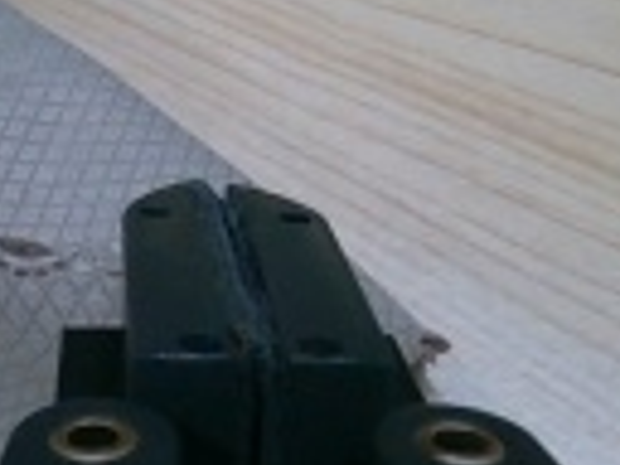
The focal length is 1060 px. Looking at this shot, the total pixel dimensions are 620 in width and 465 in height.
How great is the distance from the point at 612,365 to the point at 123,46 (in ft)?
0.313

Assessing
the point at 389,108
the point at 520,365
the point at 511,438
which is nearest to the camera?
the point at 511,438

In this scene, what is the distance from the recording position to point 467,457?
0.241 ft

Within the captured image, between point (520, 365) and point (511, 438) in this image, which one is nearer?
point (511, 438)

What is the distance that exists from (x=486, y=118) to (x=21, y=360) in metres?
0.084

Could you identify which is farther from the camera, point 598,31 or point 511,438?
point 598,31

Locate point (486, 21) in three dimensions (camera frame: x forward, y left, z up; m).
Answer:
(0.189, -0.029, 0.036)

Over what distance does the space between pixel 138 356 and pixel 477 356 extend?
0.087 m

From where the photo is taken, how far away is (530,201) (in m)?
0.169

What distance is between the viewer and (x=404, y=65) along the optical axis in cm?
18.3

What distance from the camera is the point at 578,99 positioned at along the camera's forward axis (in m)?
0.180

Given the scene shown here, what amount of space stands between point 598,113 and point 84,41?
87 mm

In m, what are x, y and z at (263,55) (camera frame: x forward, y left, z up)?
(0.184, 0.009, 0.031)

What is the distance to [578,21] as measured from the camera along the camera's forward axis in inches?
7.43

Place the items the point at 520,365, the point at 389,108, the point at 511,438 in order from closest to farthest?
the point at 511,438 → the point at 520,365 → the point at 389,108

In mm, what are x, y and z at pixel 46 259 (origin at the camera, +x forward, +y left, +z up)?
(129, 33, -3)

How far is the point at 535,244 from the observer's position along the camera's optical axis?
0.165 m

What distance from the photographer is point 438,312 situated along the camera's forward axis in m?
0.158

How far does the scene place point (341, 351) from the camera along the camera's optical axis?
79 mm

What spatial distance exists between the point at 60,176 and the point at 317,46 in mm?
63

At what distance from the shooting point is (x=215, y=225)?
0.330 feet

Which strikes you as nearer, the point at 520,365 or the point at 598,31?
the point at 520,365

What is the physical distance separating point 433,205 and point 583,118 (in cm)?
3.0
